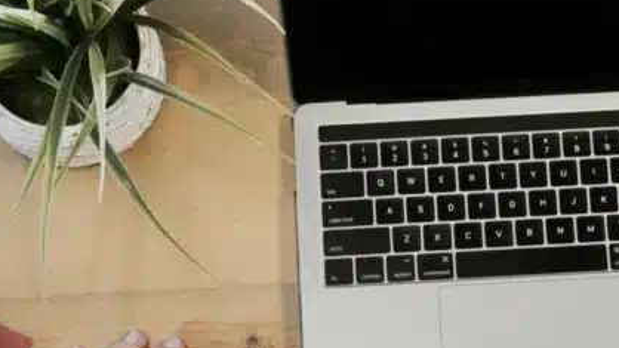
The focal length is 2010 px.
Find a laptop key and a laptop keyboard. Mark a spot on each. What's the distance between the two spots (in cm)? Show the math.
Laptop key: pixel (532, 262), depth ≈ 124.4 cm
Laptop keyboard: pixel (541, 194), depth ≈ 124.8 cm
Gap across the image ≈ 4.3 cm
Depth gap = 124.8 - 124.4 = 0.4 cm
Distance = √(gap across the image² + depth gap²) = √(4.3² + 0.4²) = 4.3 cm
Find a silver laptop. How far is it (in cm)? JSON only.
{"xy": [541, 125], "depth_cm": 125.4}
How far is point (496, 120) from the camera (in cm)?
125.3
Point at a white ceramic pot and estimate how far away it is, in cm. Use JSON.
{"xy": [119, 113], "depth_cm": 120.5}
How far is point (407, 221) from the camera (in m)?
1.244
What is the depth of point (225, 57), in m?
1.298
